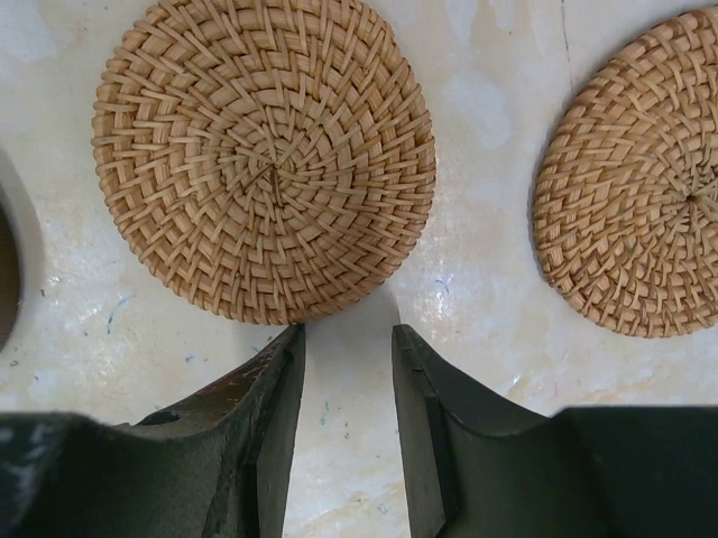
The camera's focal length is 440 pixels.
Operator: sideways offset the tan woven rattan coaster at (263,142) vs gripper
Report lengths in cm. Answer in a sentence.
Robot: Taken left-right from the claw, the tan woven rattan coaster at (263,142) is located 2.3 cm to the left.
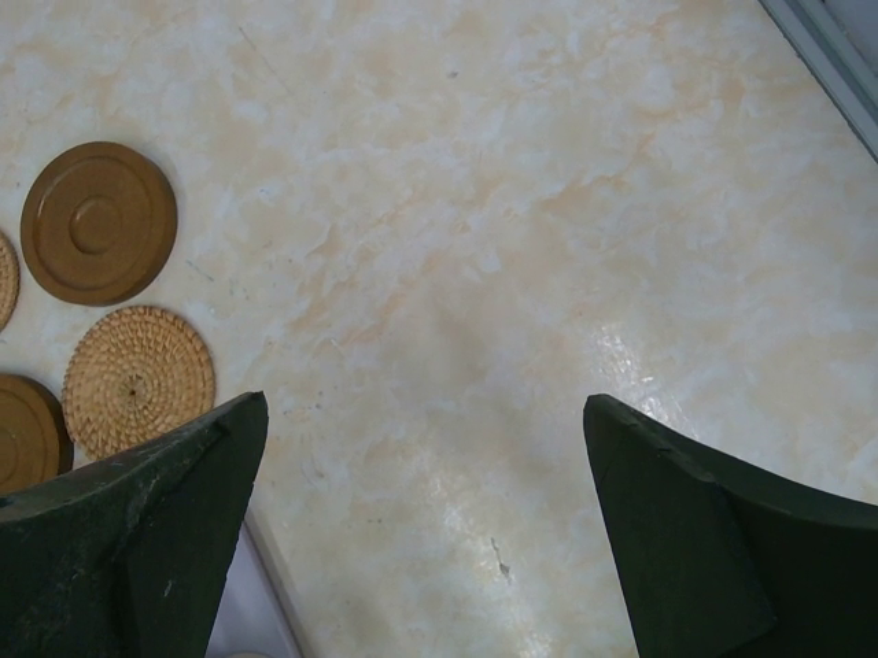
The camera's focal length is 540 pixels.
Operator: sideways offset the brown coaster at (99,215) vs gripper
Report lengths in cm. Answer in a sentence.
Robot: Taken left-right from the claw, the brown coaster at (99,215) is located 22.0 cm to the left.
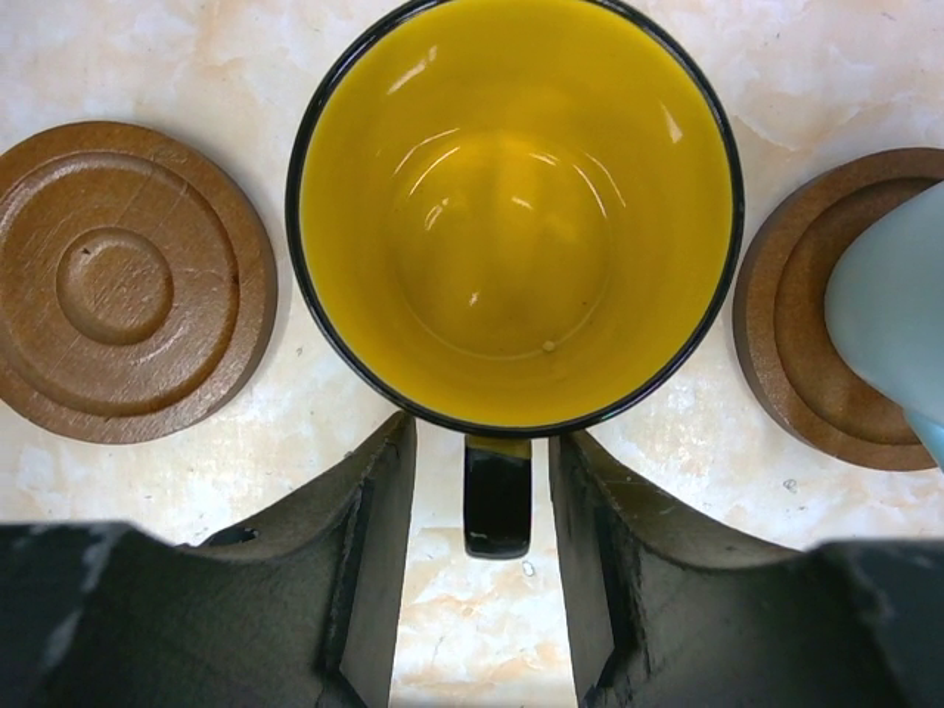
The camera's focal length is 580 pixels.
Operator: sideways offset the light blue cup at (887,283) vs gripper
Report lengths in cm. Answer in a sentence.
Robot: Taken left-right from the claw, the light blue cup at (887,283) is located 11.1 cm to the right.
